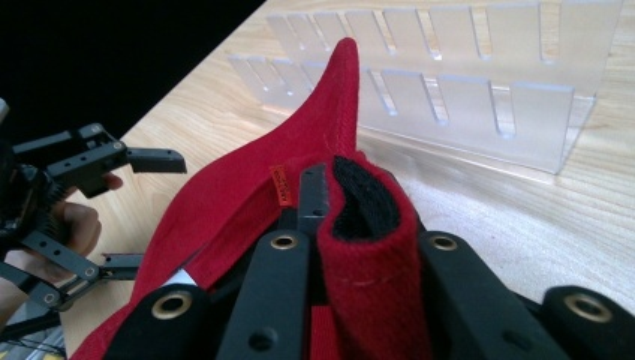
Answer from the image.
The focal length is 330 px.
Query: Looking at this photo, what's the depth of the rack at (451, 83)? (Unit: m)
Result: 0.176 m.
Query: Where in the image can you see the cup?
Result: No cup in this image.
